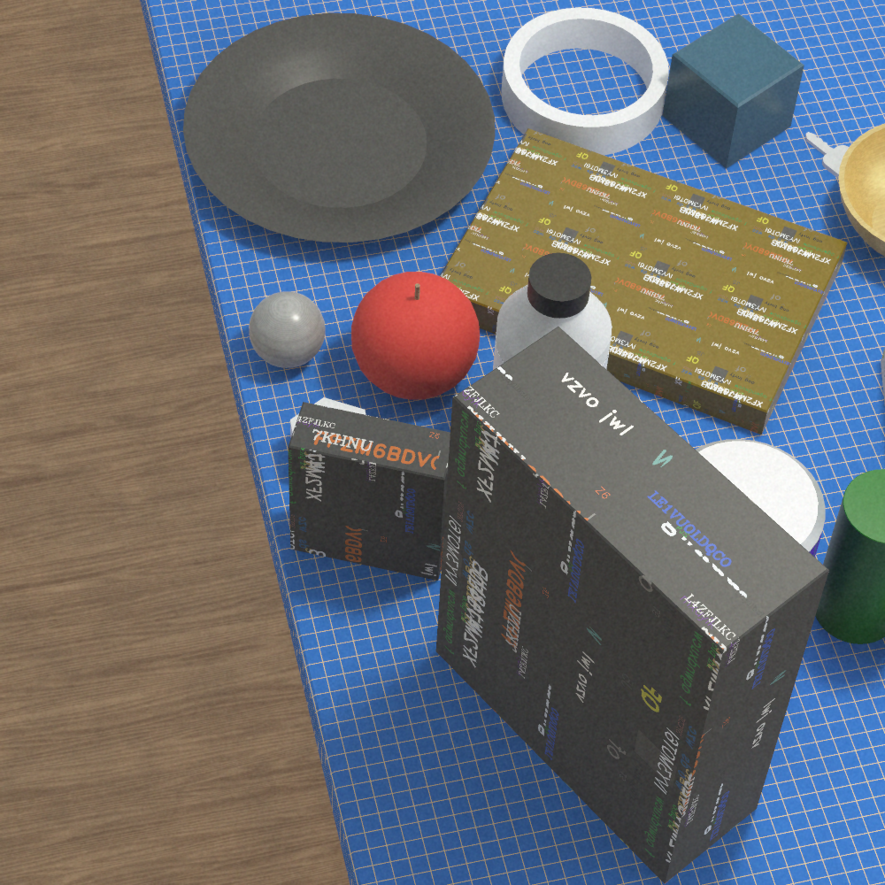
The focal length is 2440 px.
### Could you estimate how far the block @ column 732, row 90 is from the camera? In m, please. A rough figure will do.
Around 1.3 m.

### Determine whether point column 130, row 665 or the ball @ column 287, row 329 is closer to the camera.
The ball @ column 287, row 329.

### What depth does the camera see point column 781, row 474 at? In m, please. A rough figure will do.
Around 1.1 m.

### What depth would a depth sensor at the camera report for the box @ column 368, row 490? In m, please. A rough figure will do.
Around 1.2 m.

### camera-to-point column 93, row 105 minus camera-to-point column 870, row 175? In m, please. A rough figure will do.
Around 1.3 m.

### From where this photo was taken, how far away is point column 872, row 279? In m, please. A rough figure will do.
Around 1.3 m.

